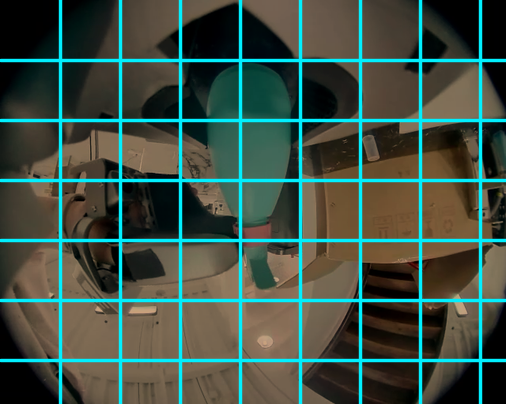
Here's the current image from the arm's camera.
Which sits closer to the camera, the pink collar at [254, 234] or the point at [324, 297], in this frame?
pink collar at [254, 234]
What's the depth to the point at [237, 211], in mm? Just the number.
78
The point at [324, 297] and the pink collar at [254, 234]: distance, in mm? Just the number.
1060
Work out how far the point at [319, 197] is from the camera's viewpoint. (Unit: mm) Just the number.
625
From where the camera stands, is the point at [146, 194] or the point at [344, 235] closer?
point at [146, 194]
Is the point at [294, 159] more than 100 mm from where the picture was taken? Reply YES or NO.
YES
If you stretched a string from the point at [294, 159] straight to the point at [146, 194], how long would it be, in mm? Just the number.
299
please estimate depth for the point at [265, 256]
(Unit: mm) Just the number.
81
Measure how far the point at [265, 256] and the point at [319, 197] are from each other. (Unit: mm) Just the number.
666
